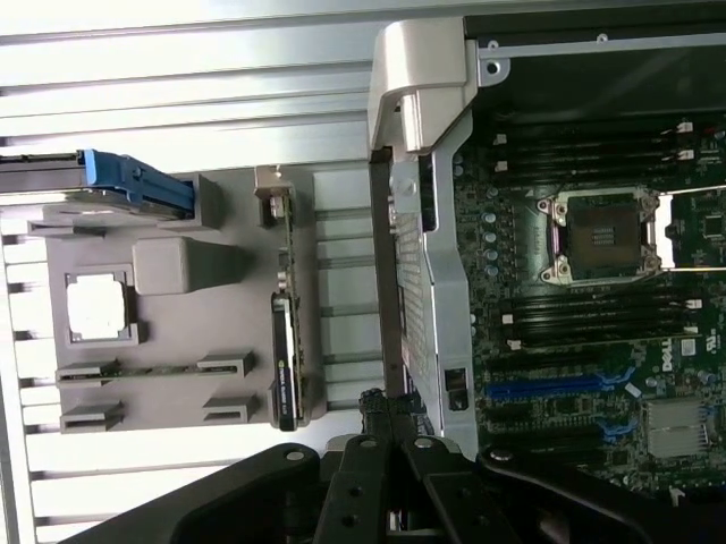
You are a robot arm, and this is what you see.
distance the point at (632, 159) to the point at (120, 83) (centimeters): 42
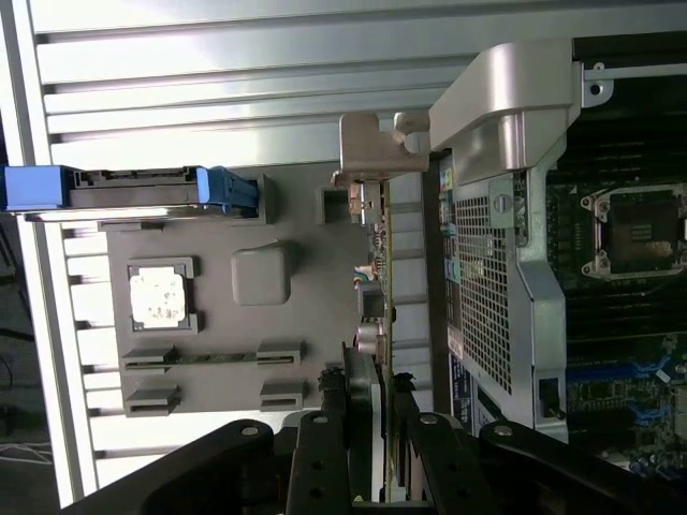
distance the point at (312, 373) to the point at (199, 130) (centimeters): 23
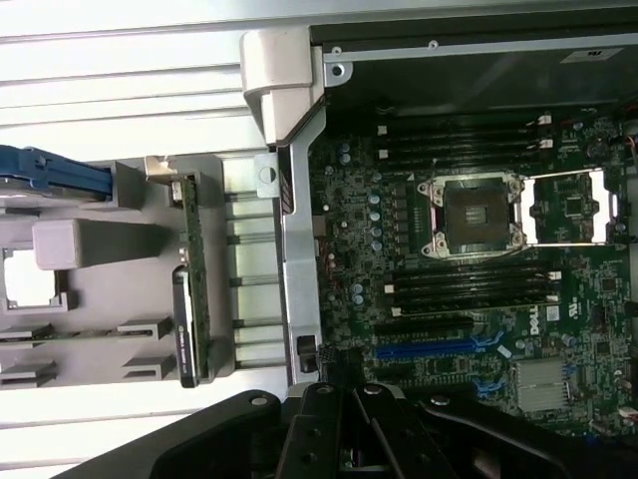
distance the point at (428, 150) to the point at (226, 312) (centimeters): 24
